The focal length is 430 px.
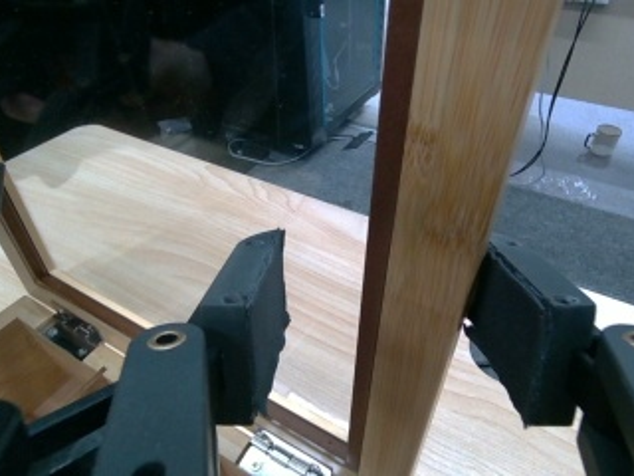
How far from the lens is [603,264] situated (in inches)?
48.14

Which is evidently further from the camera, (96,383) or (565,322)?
(96,383)

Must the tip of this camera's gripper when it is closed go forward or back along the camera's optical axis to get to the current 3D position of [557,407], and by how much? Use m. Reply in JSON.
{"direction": "back", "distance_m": 0.037}

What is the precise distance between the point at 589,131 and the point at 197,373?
2137mm

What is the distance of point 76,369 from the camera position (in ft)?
0.786

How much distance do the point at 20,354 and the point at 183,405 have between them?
24.9cm

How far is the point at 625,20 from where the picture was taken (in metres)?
1.084

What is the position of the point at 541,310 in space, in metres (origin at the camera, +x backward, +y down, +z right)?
(-0.069, 0.012, 0.038)

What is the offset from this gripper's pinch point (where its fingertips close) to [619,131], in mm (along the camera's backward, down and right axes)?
(-1501, -423, 1172)

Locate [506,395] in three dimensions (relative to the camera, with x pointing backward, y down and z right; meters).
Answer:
(-0.267, 0.100, 0.121)

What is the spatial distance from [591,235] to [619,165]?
47.9cm

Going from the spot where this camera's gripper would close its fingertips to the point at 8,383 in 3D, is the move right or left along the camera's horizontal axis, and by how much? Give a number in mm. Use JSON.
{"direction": "left", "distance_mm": 188}

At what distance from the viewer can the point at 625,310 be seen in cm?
30.9

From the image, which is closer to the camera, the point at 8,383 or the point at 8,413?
the point at 8,413

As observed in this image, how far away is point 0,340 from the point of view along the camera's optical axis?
0.782ft

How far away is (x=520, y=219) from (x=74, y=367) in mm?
1411

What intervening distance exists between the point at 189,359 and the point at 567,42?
4.712ft

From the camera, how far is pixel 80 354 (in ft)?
0.741

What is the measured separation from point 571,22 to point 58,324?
1.383 metres

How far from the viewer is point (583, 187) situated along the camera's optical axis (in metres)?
1.499

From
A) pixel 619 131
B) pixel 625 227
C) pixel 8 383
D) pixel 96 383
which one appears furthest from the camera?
pixel 619 131

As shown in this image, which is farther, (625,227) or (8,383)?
(625,227)

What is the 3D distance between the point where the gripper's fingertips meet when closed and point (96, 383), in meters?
0.170

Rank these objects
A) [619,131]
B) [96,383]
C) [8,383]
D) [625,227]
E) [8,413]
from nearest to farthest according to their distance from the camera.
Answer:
[8,413]
[96,383]
[8,383]
[625,227]
[619,131]

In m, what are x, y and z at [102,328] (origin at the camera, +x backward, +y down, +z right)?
(-0.227, 0.046, -0.110)

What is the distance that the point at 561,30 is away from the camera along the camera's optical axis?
1156mm

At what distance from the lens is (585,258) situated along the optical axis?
124.4cm
